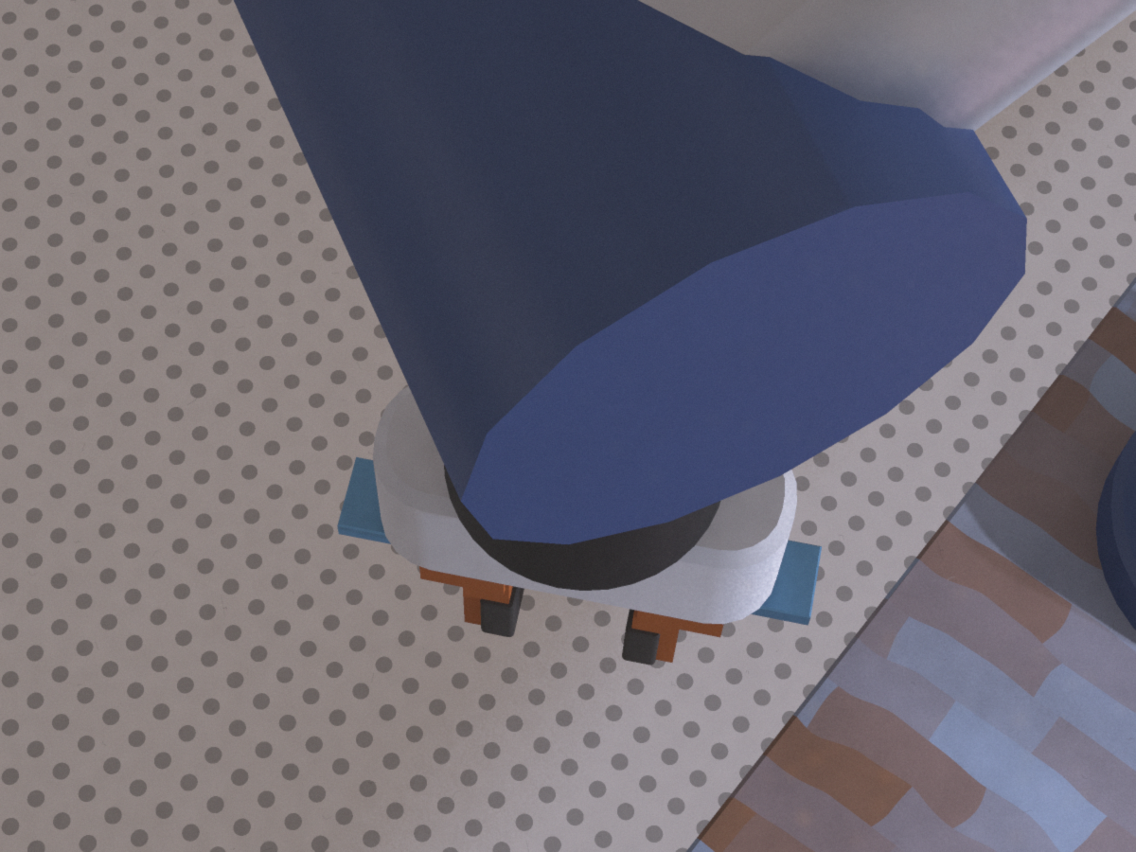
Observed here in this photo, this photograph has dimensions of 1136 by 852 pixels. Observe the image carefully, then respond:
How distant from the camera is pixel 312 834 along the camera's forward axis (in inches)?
69.46

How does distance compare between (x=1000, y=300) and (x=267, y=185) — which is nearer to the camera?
(x=1000, y=300)

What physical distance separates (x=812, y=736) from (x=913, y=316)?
1.794 ft

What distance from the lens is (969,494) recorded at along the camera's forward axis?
91.9cm

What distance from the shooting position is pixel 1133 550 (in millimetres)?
871

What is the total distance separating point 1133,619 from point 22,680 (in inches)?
46.67

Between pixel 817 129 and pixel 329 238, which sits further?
pixel 329 238

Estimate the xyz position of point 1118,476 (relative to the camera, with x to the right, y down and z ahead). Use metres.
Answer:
(0.235, 0.022, 0.887)

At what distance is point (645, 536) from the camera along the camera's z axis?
1.486 ft

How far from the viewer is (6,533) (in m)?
1.873

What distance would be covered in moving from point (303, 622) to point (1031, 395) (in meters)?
0.701

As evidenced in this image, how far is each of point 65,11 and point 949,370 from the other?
0.951 metres

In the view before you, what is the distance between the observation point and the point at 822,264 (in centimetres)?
31.5

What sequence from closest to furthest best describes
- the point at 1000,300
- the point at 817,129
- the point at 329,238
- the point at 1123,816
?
the point at 817,129, the point at 1000,300, the point at 1123,816, the point at 329,238

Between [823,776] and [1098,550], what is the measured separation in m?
0.159

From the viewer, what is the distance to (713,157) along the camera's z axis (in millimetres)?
304

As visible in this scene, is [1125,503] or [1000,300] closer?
[1000,300]

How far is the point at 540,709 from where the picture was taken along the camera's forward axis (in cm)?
180.9

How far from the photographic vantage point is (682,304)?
0.305 metres

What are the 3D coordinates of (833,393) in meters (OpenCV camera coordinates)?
(0.047, -0.006, 0.366)

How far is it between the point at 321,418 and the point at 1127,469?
3.721ft

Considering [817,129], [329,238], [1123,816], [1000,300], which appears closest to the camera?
[817,129]

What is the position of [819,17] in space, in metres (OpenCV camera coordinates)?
(0.037, -0.060, 0.307)
